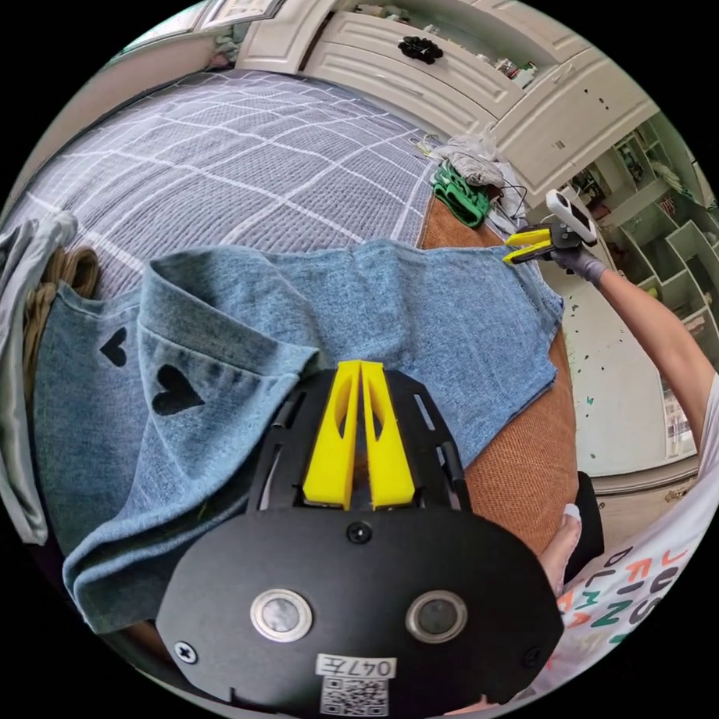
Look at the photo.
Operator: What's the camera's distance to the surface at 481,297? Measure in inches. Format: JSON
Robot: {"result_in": 25.6}
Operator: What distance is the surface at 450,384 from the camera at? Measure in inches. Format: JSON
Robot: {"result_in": 18.0}
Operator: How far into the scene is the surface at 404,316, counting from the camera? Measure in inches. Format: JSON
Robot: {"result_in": 18.2}
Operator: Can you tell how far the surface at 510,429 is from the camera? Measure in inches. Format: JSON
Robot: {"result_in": 20.0}
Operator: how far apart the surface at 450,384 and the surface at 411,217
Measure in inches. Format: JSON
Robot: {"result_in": 22.6}
